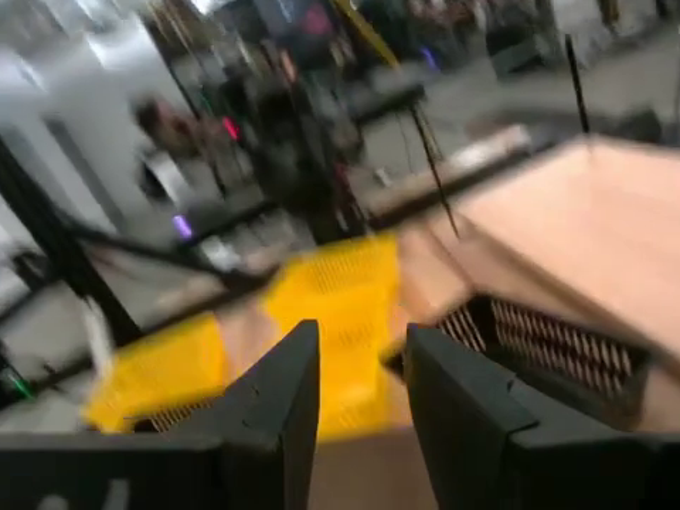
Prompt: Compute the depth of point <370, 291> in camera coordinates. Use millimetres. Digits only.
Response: 465

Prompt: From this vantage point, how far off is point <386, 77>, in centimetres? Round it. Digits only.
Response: 112

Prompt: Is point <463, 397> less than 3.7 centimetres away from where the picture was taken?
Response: No

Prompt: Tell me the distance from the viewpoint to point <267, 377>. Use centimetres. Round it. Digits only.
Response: 7

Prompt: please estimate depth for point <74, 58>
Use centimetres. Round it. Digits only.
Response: 353

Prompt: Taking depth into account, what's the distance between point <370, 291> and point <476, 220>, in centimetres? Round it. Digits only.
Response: 16

